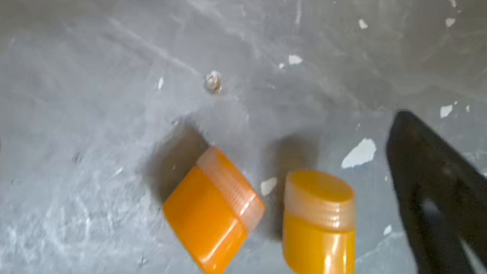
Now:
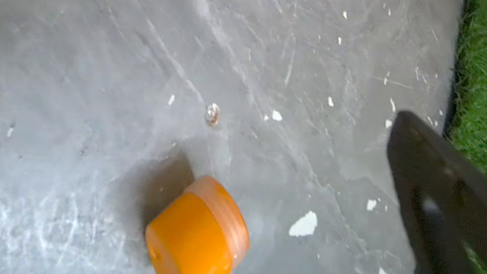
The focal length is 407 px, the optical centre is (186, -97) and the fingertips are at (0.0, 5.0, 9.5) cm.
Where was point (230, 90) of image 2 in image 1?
[229, 52]
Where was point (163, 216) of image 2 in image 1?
[176, 193]
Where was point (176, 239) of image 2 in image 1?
[181, 217]
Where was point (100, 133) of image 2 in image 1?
[89, 137]
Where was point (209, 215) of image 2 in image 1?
[212, 188]
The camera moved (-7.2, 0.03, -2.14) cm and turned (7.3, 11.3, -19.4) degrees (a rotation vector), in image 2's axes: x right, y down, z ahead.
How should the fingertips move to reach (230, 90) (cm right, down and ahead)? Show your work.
Match in image 1: (229, 52)
Lens distortion: small
Without the rotation = (229, 52) rotated by (-7.3, -11.3, 19.4) degrees = (85, 108)
Disparity in x = 85 - 230 = -145 px
Pixels from centre = 85 - 186 = -101 px
Depth = (focal length * move right - pixels from centre * move ahead) / disparity = (407 * (-7.2) - (-101) * (-2.14)) / (-145) = (-2930.4 - 216.14) / (-145) = -3146.54 / (-145) = 21.7 cm
Right of the camera: about 2.4 cm
Down from the camera: about 9.4 cm
From the fingertips = (right, down, depth) - fingertips = (2.4, 9.4, 21.7) - (0.0, 5.0, 9.5) = (2.4, 4.4, 12.2) cm
Between the fingers? no
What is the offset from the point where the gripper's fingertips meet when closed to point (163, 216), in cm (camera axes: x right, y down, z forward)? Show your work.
Match in image 1: (176, 193)
Lens distortion: small
Without the rotation = (176, 193) rotated by (-7.3, -11.3, 19.4) degrees = (-33, 259)
Disparity in x = -33 - 163 = -196 px
Pixels from centre = -33 - 186 = -219 px
Depth = (focal length * move right - pixels from centre * move ahead) / disparity = (407 * (-7.2) - (-219) * (-2.14)) / (-196) = (-2930.4 - 468.66) / (-196) = -3399.06 / (-196) = 17.3 cm
Right of the camera: about -1.0 cm
Down from the camera: about 12.5 cm
From the fingertips = (right, down, depth) - fingertips = (-1.0, 12.5, 17.3) - (0.0, 5.0, 9.5) = (-1.0, 7.5, 7.8) cm
Between the fingers? no
